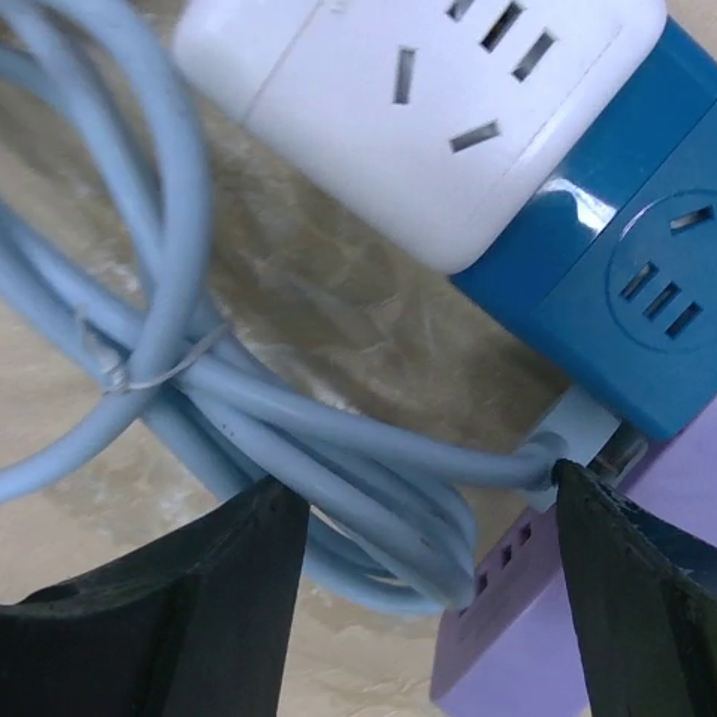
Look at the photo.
Say right or left: which way should the blue cube socket move to be centred horizontally in this photo?
Answer: left
Quick check: is the purple power strip left or right of the hand in the frame?
Answer: right
